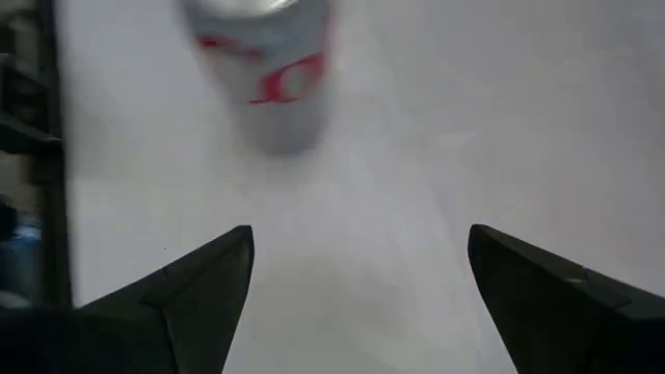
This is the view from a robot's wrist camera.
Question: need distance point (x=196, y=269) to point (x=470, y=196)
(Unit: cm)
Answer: ~20.6 cm

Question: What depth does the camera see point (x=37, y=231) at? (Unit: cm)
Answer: ~21.3 cm

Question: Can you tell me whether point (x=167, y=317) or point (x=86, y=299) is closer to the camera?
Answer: point (x=167, y=317)

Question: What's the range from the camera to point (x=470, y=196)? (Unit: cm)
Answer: ~23.6 cm

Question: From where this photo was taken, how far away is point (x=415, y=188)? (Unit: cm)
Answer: ~23.5 cm

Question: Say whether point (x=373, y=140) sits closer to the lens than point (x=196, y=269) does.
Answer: no

